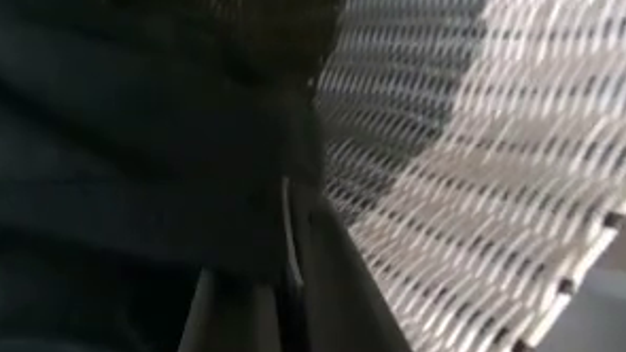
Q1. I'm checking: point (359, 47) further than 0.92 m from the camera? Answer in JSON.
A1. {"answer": false}

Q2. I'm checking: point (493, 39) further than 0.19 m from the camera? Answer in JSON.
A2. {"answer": true}

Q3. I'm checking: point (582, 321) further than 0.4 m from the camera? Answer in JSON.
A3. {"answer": true}

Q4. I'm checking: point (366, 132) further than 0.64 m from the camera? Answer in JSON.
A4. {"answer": false}

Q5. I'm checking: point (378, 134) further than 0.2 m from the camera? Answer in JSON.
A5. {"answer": true}

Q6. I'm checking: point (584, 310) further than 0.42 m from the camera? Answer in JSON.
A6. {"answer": true}

